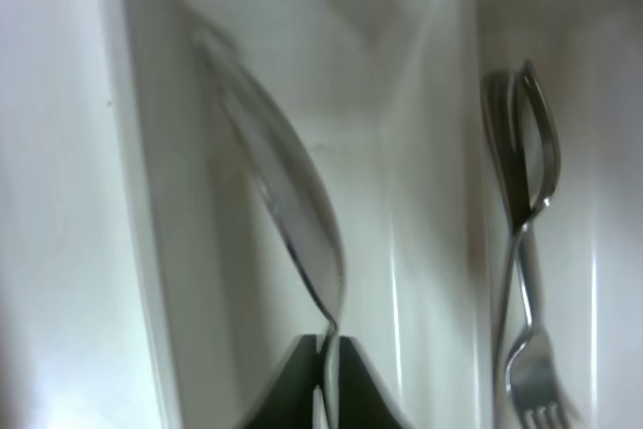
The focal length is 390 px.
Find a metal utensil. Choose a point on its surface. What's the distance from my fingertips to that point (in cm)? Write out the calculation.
Where the fingertips would meet: at (321, 355), depth: about 9.5 cm
Metal utensil: at (291, 185), depth: about 14.6 cm
Forward = object depth - fingertip depth = 14.6 - 9.5 = 5.1 cm
Right of the fingertips: about -1.2 cm
Down from the fingertips: about -4.5 cm
Distance = sqrt(forward^2 + right^2 + down^2) = sqrt(5.1^2 + (-1.2)^2 + (-4.5)^2) = 6.9 cm
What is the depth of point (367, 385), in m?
0.07
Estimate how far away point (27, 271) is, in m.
0.14
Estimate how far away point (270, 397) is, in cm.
6.4
